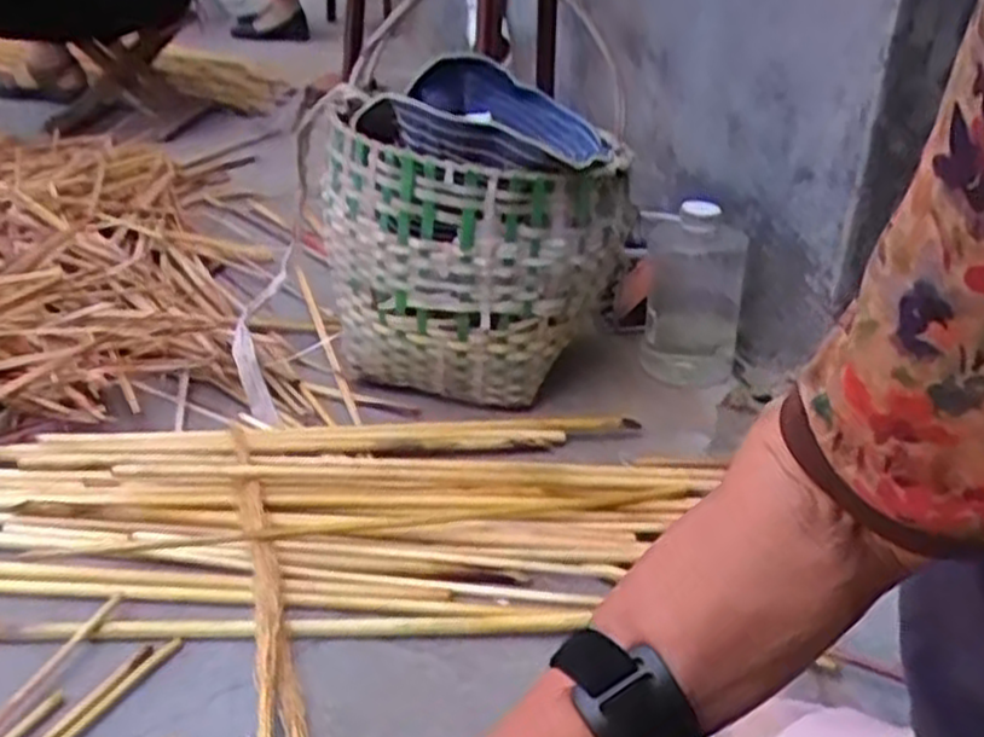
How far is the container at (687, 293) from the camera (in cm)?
99.9
